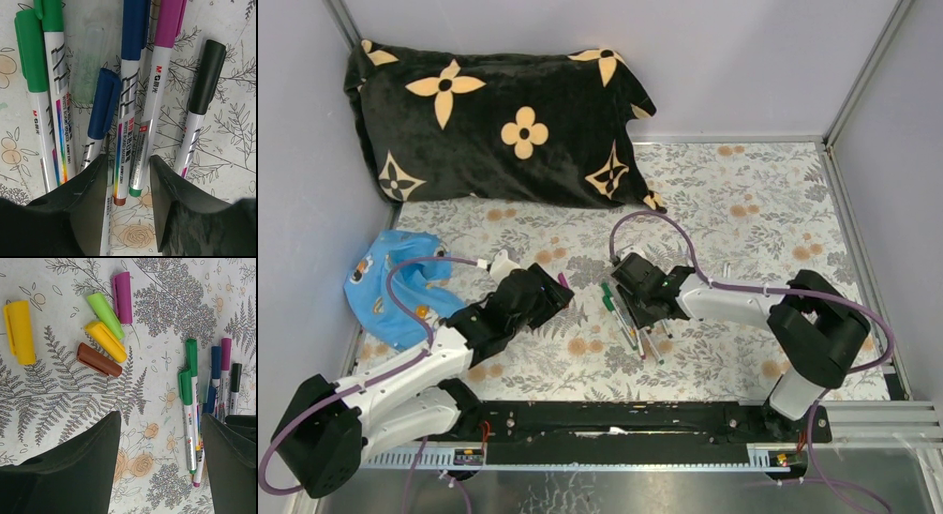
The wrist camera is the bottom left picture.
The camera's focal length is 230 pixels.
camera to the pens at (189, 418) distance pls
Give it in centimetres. 26 centimetres
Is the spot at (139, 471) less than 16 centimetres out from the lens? Nope
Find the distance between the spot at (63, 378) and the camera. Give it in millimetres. 193 millimetres
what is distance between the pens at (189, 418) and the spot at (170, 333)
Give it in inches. 4 inches
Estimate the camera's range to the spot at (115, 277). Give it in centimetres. 19 centimetres
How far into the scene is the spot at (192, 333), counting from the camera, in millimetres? 254 millimetres
